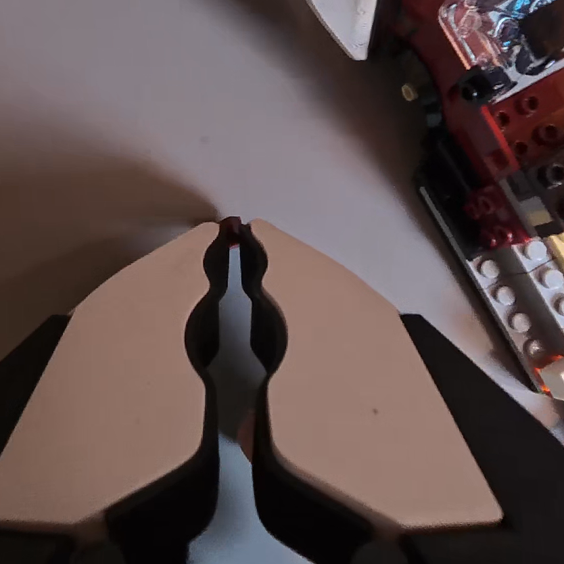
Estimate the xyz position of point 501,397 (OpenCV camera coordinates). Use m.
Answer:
(0.032, 0.017, 0.083)

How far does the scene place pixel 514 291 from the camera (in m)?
0.152

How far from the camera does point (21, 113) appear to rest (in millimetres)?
149

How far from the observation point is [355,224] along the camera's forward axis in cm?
15.6

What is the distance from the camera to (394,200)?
157 millimetres

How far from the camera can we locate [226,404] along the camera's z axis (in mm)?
150

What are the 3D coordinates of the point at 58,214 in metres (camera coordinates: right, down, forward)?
(-0.064, -0.019, 0.149)

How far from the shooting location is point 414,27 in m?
0.130

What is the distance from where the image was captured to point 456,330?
0.157 metres

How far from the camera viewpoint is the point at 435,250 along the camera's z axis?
157mm

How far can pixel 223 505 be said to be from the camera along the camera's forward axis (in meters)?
0.149
